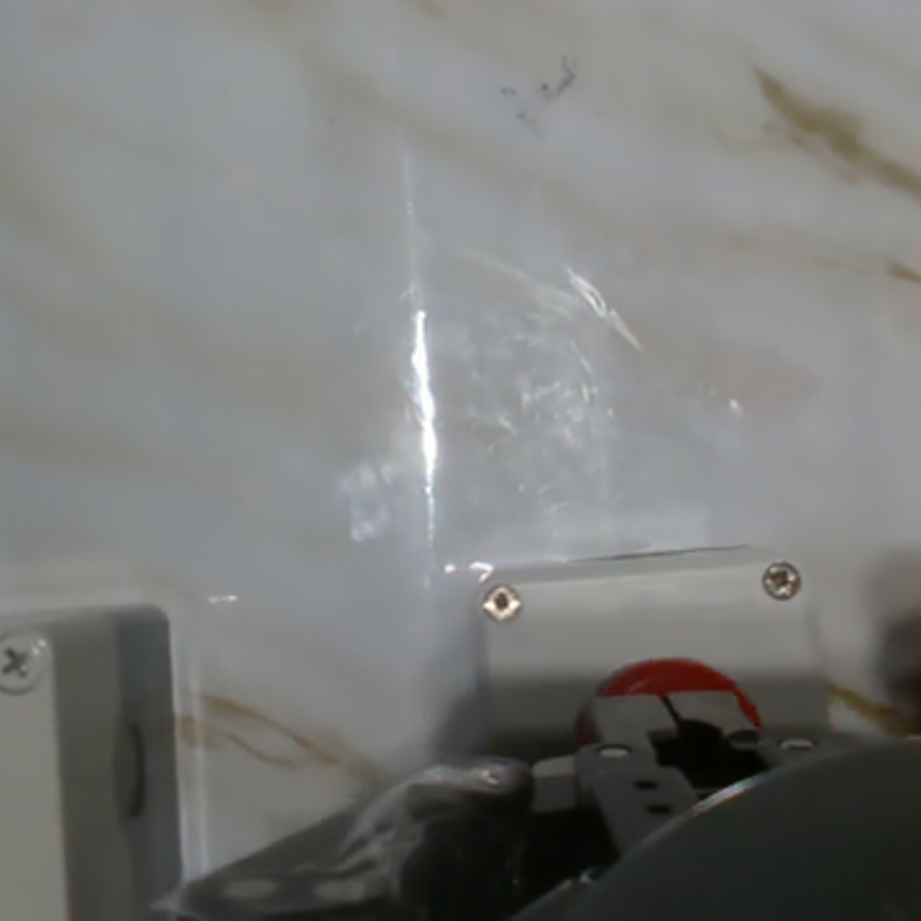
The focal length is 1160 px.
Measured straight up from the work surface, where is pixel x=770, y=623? About 6.8cm.
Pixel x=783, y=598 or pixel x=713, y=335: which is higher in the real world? Pixel x=783, y=598.
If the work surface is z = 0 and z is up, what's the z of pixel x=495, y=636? About 6.7cm.
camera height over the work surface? About 31.0cm.
